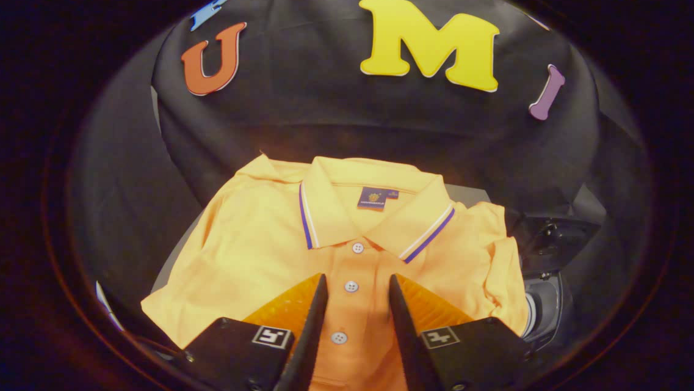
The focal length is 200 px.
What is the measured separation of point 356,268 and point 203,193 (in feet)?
3.00

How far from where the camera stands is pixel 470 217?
0.553 ft

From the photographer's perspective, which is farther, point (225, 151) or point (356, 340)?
point (225, 151)

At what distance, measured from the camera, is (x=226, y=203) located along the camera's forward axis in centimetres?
18.2

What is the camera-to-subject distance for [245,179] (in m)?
0.21

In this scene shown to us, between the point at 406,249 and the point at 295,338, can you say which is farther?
the point at 406,249

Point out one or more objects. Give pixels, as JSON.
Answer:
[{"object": "worktop", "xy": [470, 194]}]

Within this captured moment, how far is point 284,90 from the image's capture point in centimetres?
43.7

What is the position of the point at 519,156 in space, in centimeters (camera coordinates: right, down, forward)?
(62.4, -17.6, 49.3)

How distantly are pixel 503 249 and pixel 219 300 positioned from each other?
0.841ft

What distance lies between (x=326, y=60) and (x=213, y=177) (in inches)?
26.33

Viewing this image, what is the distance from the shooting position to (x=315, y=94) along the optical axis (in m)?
0.45

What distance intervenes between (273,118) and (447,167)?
57.5 cm

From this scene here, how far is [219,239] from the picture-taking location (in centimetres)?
15.4

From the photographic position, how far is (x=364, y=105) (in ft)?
1.52

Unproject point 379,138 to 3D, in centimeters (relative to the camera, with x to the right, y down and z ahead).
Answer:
(9.2, -18.6, 53.7)

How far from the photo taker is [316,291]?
0.11 metres
